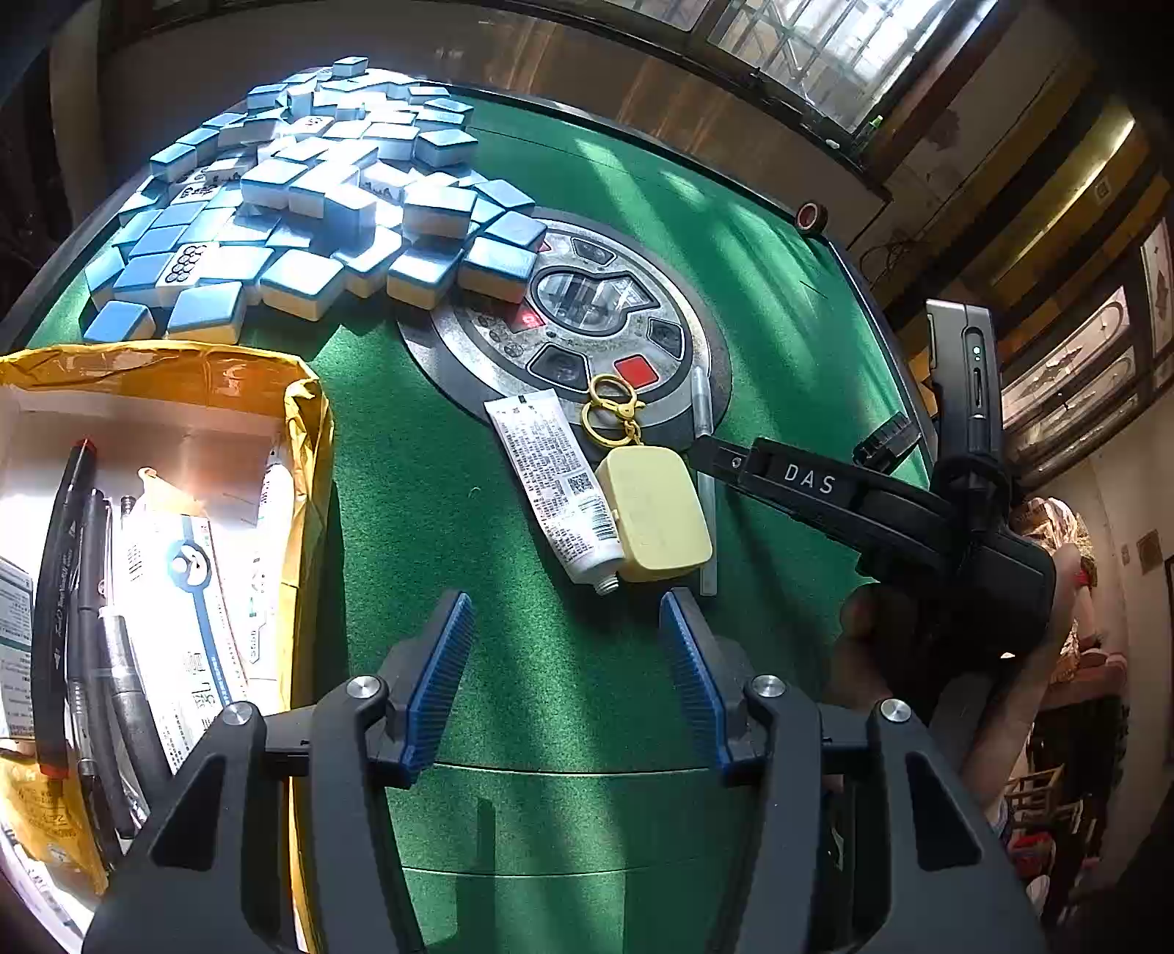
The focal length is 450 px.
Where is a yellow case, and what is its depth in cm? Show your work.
Pixel: (646, 485)
Opposite edges: (639, 446), (669, 577)
Apparent size = sqrt((669 - 639)**2 + (577 - 446)**2) = 134 px
Actual size ~ 6.2 cm
Distance from the camera = focal length * actual size / apparent size = 450 * 6.2 / 134 = 20.8 cm
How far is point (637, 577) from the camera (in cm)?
18.8
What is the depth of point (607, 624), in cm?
19.1
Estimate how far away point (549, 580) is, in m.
0.191
